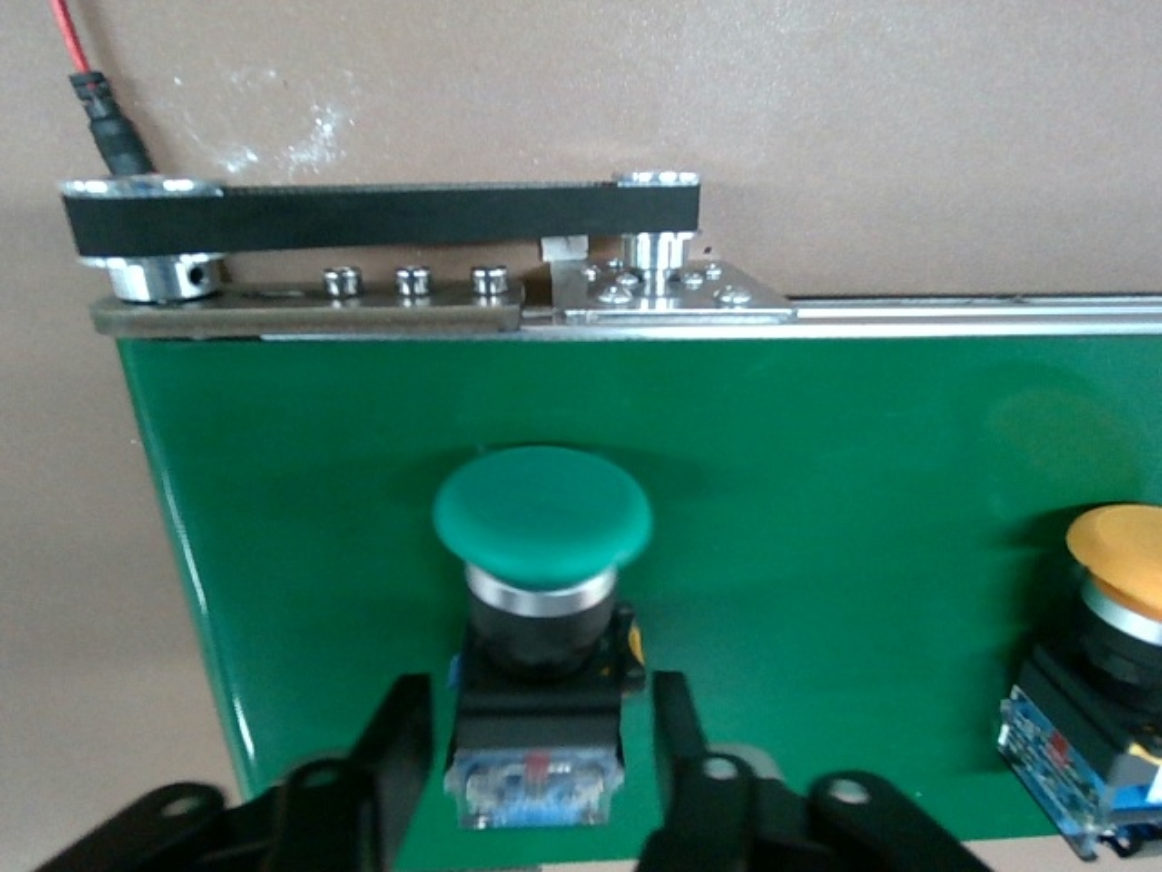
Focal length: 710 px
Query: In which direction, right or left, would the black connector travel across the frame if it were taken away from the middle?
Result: Left.
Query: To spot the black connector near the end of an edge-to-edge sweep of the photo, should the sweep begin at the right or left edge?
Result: Right.
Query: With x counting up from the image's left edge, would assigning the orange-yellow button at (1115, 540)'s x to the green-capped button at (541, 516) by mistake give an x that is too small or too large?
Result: Too large.
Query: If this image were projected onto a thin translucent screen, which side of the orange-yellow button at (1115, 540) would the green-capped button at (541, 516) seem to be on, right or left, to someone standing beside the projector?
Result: Left.
